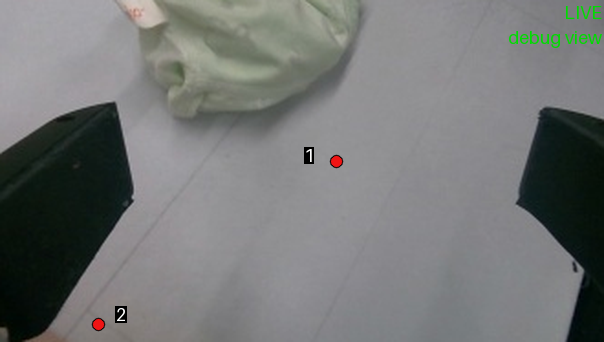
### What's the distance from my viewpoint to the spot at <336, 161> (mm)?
Maybe 215 mm.

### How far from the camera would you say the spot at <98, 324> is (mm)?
Depth: 171 mm.

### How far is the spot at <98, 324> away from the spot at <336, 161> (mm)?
Straight line: 135 mm.

